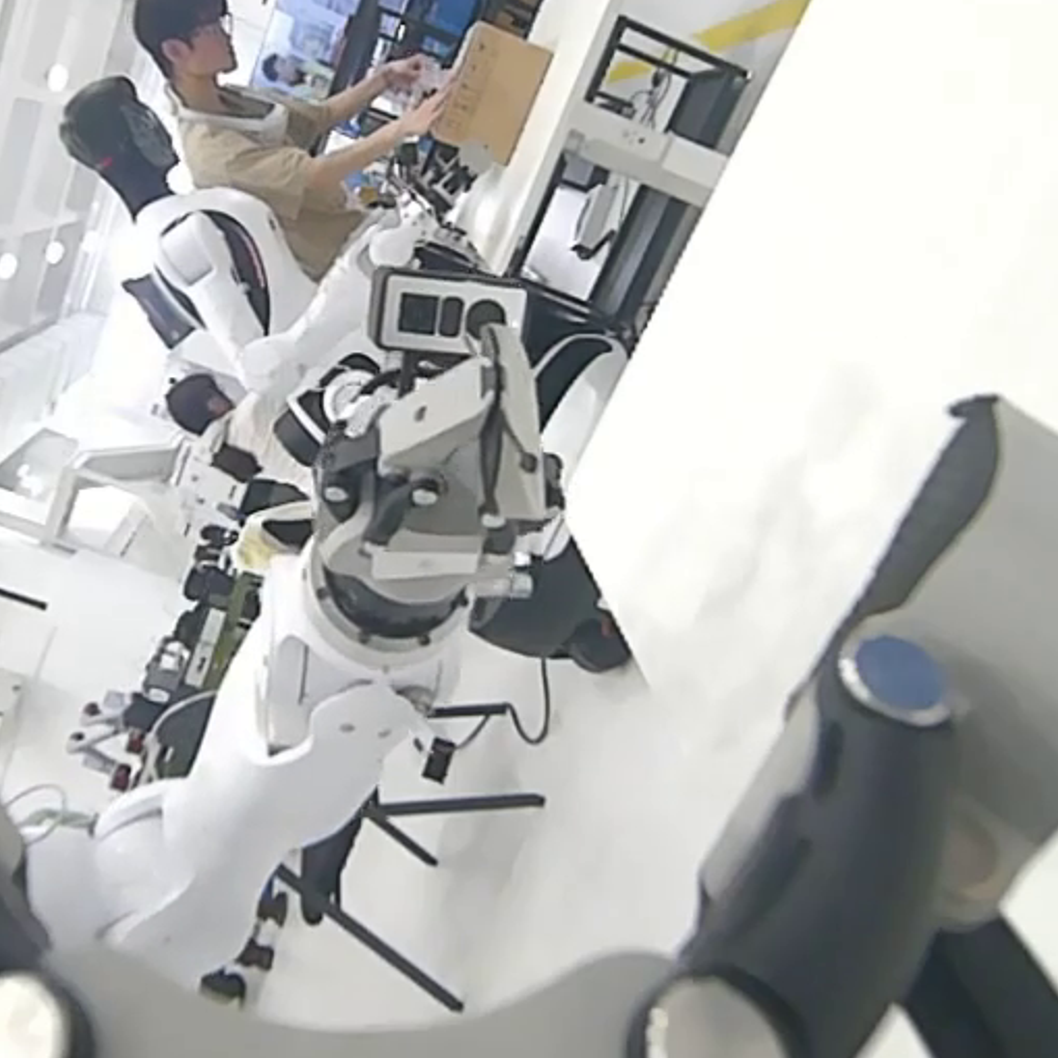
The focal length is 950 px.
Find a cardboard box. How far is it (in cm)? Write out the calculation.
Position in the image: (492, 84)
Endpoints: (467, 146), (512, 36)
Apparent size = √((512 − 467)² + (146 − 36)²) = 119 px
True size ≈ 21.2 cm
Distance = focal length × true size ÷ apparent size = 950 × 21.2 ÷ 119 = 169.2 cm
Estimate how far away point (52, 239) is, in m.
5.441
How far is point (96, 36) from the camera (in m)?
5.213
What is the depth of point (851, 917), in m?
0.066
